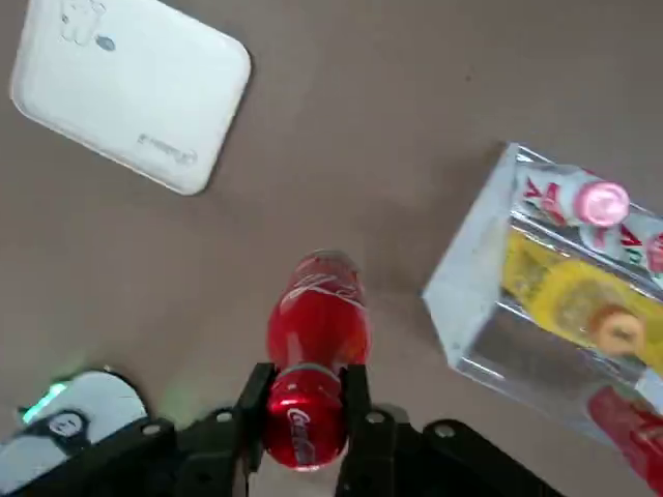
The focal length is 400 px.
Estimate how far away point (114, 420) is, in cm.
62.2
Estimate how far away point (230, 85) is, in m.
0.537
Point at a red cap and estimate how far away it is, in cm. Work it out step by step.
Pixel: (305, 427)
Edges: (304, 364), (304, 469)
Span in the image = 469 − 364 = 105 px
Physical span ≈ 3.2 cm
Depth = focal length × physical span / span in the image = 400 × 3.2 / 105 = 12.2 cm
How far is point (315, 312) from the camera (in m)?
0.182
